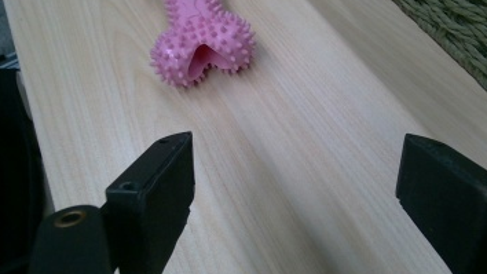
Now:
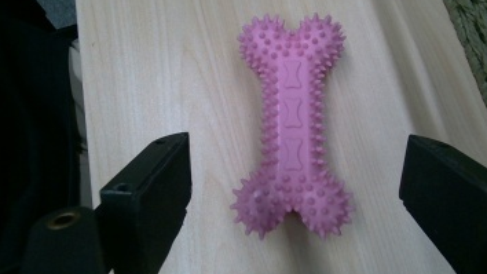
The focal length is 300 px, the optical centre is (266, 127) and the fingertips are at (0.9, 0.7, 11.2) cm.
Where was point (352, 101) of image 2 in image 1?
out of view
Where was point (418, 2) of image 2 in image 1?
out of view
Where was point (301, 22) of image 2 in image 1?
out of view
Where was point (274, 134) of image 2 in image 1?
[174, 2]
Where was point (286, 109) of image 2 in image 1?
out of view
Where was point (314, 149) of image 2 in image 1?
out of view
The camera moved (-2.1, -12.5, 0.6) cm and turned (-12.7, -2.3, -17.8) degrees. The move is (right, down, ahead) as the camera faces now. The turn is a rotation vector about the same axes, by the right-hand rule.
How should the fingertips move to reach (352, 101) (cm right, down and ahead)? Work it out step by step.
Same point in image 1: out of view, so can't triangulate
Depth by eye ≈ 17.8 cm
Right of the camera = (x - centre x) · depth / focal length = (352 - 266) · 17.8 / 300 = 5.1 cm
Down from the camera = (y - centre y) · depth / focal length = (101 - 127) · 17.8 / 300 = -1.5 cm
From the fingertips = (right, down, depth) - fingertips = (5.1, -1.5, 17.8) - (0.9, 0.7, 11.2) = (4.2, -2.2, 6.6) cm
Between the fingers? no
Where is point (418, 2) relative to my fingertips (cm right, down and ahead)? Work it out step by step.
Same point in image 1: out of view, so can't triangulate
Depth by eye ≈ 19.0 cm
Right of the camera ≈ 9.8 cm
Down from the camera ≈ -8.0 cm
From the fingertips = (right, down, depth) - fingertips = (9.8, -8.0, 19.0) - (0.9, 0.7, 11.2) = (8.9, -8.7, 7.8) cm
Between the fingers? no
